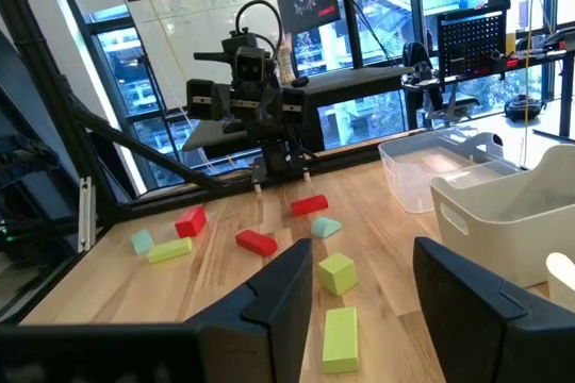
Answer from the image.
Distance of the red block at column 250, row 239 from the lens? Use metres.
0.507 m

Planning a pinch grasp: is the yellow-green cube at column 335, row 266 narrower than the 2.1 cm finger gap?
no

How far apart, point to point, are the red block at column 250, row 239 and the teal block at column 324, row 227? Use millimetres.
109 mm

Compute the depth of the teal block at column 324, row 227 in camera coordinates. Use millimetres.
507 mm

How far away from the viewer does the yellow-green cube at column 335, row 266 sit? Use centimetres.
37.8 cm

